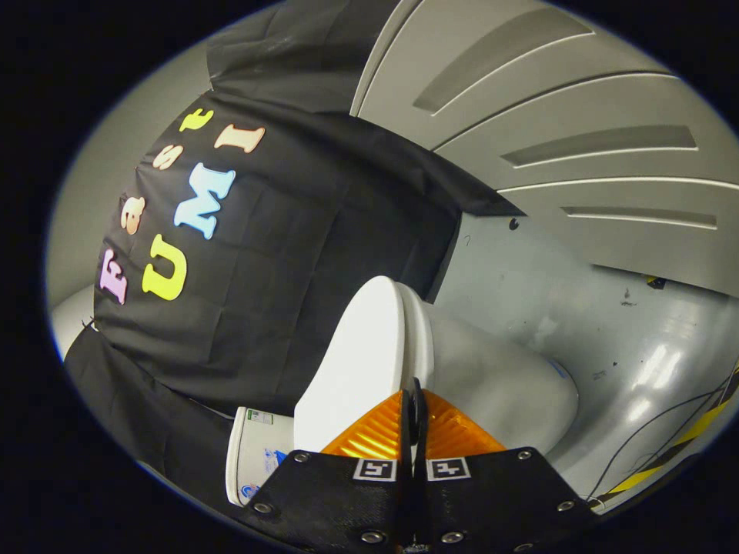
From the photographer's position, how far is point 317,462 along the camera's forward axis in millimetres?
65

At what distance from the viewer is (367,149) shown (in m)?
1.01

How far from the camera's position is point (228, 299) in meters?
1.01

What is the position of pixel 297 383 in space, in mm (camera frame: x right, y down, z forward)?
(-354, 547, 1037)

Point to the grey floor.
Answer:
[610, 323]

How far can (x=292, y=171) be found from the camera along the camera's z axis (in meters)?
1.04

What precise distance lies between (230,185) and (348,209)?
609 millimetres

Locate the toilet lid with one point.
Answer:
(357, 362)

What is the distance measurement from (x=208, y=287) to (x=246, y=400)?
2.035 ft

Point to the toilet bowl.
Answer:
[503,377]

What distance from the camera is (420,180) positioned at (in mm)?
1063

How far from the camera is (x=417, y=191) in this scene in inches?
45.02

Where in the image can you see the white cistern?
[256,454]

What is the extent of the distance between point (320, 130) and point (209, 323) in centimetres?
111.0

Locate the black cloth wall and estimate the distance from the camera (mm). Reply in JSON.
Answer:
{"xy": [287, 254], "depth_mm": 1054}

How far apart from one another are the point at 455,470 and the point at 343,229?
1.09 metres

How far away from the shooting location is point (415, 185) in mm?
1095

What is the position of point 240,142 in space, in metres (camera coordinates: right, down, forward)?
(-0.698, -0.767, 0.983)

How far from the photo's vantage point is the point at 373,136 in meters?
0.96
